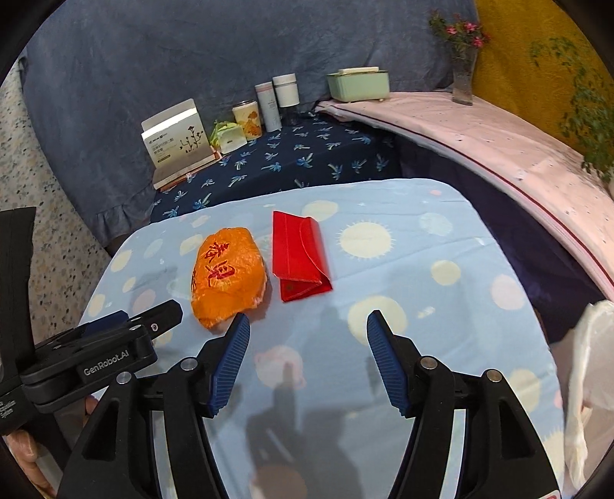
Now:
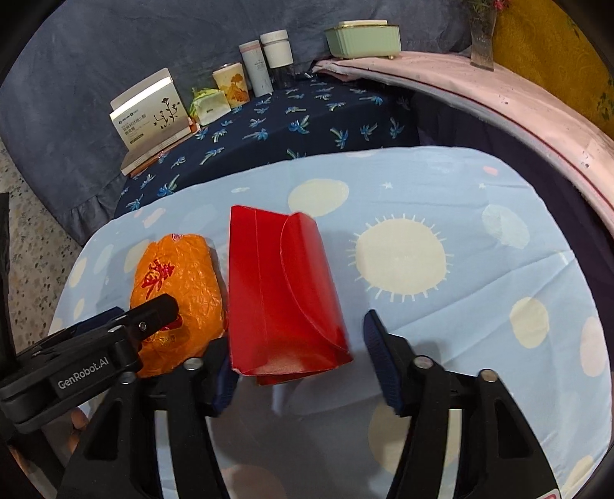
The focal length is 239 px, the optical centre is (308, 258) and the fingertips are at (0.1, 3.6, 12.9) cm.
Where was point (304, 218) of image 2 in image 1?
[312, 220]
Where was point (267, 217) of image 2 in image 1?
[292, 218]
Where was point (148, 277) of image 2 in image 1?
[209, 253]
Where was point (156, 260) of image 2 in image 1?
[215, 243]
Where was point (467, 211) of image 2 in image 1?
[411, 217]
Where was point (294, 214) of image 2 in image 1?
[307, 217]
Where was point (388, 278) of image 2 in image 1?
[357, 250]
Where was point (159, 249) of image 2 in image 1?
[217, 236]
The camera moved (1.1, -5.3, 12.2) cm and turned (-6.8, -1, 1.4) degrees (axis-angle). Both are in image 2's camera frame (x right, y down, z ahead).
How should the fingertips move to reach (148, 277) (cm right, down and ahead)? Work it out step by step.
In image 1: (209, 253)
Lens distortion: too large to triangulate
Depth ≈ 14.1 cm
Right of the camera ≈ -11.3 cm
Down from the camera ≈ 1.4 cm
Offset = (right, down, depth) − fingertips = (-11.3, 1.4, 14.1) − (0.1, 3.6, 12.9) = (-11.4, -2.2, 1.2) cm
Is that point where the fingertips would close? no
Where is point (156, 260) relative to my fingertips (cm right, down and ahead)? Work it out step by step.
In image 1: (215, 243)
Lens distortion: too large to triangulate
Depth ≈ 14.8 cm
Right of the camera ≈ -11.0 cm
Down from the camera ≈ 0.2 cm
Offset = (right, down, depth) − fingertips = (-11.0, 0.2, 14.8) − (0.1, 3.6, 12.9) = (-11.1, -3.4, 1.9) cm
Is that point where the fingertips would close? no
